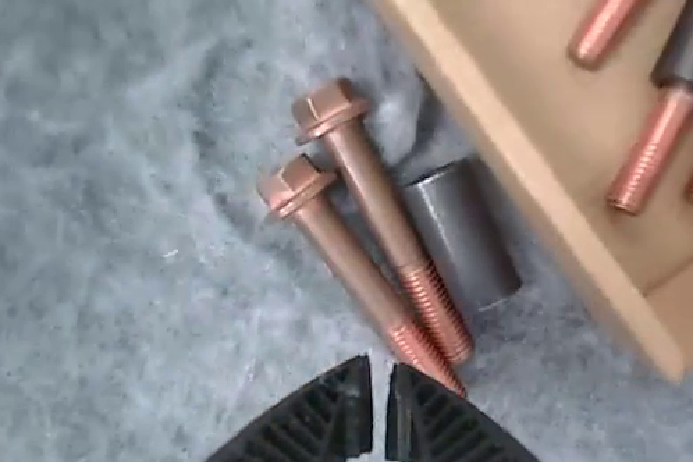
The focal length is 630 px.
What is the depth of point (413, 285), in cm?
16.1
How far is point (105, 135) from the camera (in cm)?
15.5
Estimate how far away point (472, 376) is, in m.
0.174
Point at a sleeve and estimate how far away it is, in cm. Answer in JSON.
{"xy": [462, 242], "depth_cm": 15.2}
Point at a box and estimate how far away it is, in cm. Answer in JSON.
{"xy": [532, 164], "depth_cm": 12.1}
